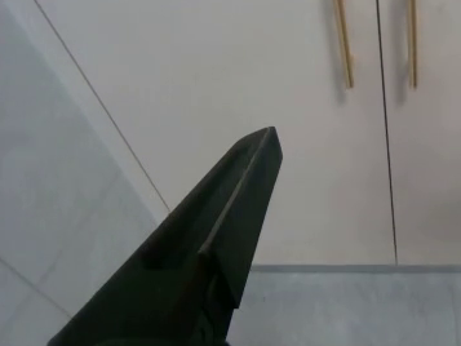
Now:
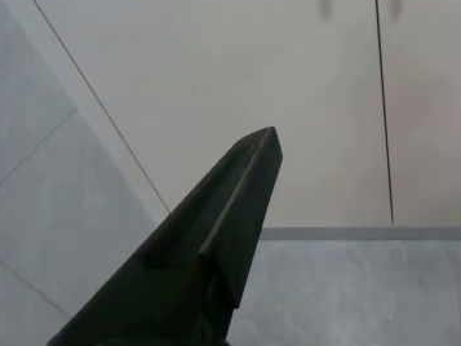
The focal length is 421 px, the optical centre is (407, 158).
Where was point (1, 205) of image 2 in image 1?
[67, 264]
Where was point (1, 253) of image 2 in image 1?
[67, 304]
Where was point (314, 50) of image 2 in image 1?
[329, 129]
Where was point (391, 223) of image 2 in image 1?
[394, 261]
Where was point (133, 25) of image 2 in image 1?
[176, 110]
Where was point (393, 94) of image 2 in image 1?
[397, 161]
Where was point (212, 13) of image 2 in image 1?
[243, 101]
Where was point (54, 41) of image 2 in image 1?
[108, 122]
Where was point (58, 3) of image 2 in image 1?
[115, 94]
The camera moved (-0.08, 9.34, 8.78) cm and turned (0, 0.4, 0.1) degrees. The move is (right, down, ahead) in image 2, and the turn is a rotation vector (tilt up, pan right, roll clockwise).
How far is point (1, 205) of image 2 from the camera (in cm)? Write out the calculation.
Match in image 1: (67, 264)
Lens distortion: too large to triangulate
Depth by eye ~ 48.6 cm
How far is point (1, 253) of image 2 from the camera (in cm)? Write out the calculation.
Match in image 1: (67, 304)
Lens distortion: too large to triangulate
Depth by eye ~ 48.9 cm
